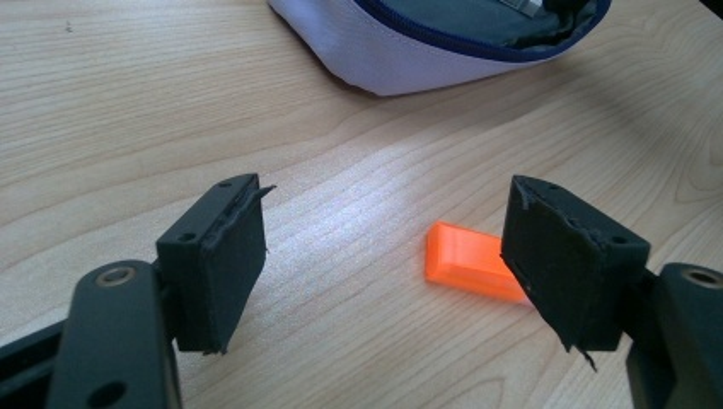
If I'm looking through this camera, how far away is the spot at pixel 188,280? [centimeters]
6.9 cm

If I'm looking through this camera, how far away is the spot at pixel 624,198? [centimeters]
20.9 cm

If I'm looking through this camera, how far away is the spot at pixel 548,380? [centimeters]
14.0 cm

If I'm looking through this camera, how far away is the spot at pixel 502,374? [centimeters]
13.6 cm

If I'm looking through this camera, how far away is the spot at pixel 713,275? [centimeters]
6.6 cm

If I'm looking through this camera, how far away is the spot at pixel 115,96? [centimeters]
14.3 cm

